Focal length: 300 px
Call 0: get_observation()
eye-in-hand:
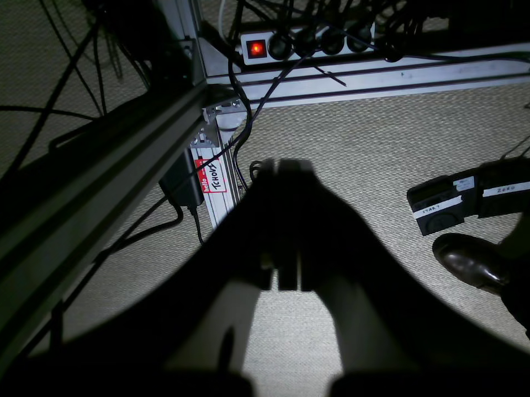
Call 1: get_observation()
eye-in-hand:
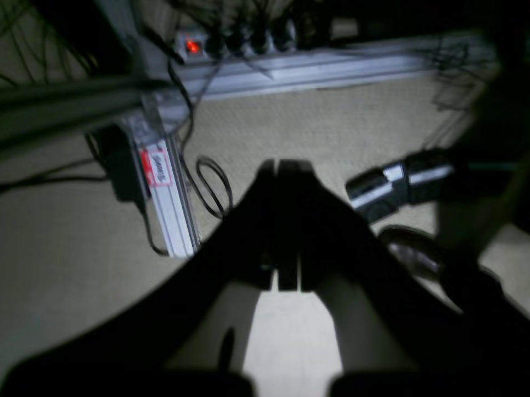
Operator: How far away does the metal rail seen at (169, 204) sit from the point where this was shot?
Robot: 30.2 inches
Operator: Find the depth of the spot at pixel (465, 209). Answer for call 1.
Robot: 28.8 inches
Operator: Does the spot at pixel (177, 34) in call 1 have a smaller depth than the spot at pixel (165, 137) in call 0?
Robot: no
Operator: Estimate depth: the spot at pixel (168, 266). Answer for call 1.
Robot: 35.6 inches
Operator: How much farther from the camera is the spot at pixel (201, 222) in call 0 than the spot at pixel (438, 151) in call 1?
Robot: 5.3 inches
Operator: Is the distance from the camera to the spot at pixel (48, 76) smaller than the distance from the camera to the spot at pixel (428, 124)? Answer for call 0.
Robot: no
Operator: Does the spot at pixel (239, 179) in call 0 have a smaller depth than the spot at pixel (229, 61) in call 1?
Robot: no
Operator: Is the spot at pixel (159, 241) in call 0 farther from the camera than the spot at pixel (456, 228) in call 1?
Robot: yes
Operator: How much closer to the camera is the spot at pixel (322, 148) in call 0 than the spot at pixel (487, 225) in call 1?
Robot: 3.9 inches
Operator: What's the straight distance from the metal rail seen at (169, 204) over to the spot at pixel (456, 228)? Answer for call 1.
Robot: 29.2 inches
